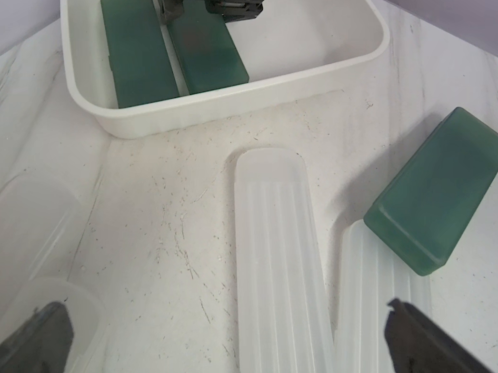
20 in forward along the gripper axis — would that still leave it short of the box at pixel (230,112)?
no

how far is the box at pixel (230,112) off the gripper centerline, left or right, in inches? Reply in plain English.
Around 0.2 in left.

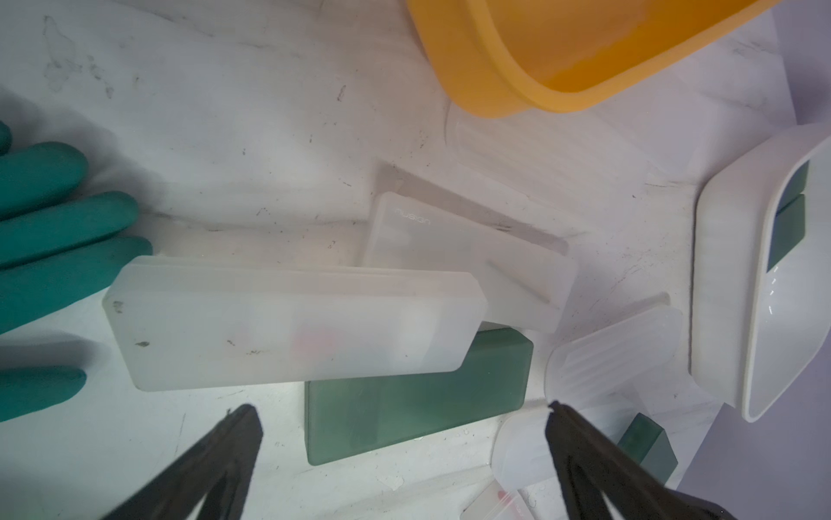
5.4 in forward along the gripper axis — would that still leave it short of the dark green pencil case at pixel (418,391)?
no

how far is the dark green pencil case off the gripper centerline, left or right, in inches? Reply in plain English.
Around 0.3 in right.

